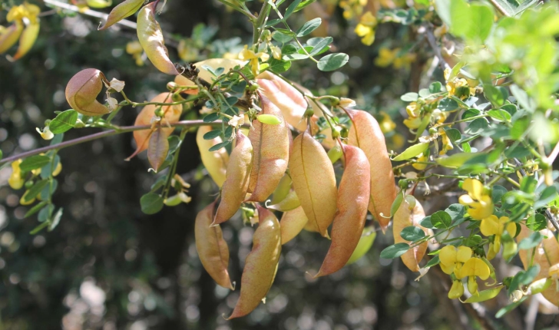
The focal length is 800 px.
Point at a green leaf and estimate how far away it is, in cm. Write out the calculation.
Location: (455, 160)
Edge pixels: (437, 163), (478, 154)
Span in the image = √((478 − 437)² + (163 − 154)²) = 42 px
Actual span ≈ 1.8 cm
Depth = focal length × actual span / span in the image = 800 × 1.8 / 42 = 34.3 cm
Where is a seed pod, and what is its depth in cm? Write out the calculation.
Location: (349, 209)
Edge pixels: (335, 271), (362, 151)
Span in the image = √((362 − 335)² + (271 − 151)²) = 123 px
Actual span ≈ 6.4 cm
Depth = focal length × actual span / span in the image = 800 × 6.4 / 123 = 41.6 cm
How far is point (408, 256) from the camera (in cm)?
44.1
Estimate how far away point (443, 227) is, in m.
0.426
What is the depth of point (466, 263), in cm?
40.3
